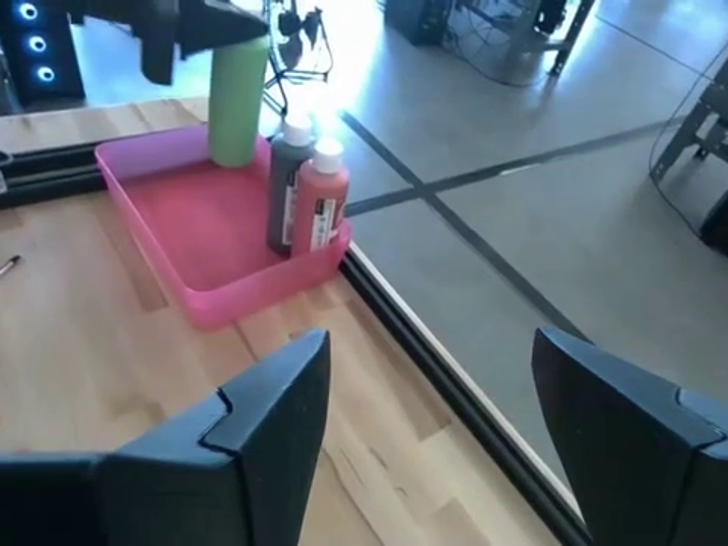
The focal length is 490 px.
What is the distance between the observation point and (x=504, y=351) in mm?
1628

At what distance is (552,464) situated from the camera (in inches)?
53.41

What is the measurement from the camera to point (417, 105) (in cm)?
274.0

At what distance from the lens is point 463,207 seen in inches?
84.44

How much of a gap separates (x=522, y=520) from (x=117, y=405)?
35.9 cm

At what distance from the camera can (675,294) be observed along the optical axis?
196.7cm

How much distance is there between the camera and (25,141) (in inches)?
24.96

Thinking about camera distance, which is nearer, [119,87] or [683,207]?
[119,87]

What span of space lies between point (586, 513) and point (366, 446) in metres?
0.376

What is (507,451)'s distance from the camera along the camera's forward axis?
1.446 ft

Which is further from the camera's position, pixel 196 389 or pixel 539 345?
pixel 196 389

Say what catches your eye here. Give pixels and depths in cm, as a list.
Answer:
- red bottle [322,205]: 47.9 cm
- dark bottle [287,188]: 51.1 cm

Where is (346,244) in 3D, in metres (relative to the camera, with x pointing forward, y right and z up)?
(0.534, -0.017, 0.030)

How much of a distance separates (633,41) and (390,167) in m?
3.386

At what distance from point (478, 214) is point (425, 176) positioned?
1.046 feet

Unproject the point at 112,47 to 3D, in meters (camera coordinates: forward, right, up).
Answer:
(2.524, -1.251, 1.128)

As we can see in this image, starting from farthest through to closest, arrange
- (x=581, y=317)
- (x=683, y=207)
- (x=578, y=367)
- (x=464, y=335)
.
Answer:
(x=683, y=207), (x=581, y=317), (x=464, y=335), (x=578, y=367)

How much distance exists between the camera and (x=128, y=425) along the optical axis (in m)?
0.420
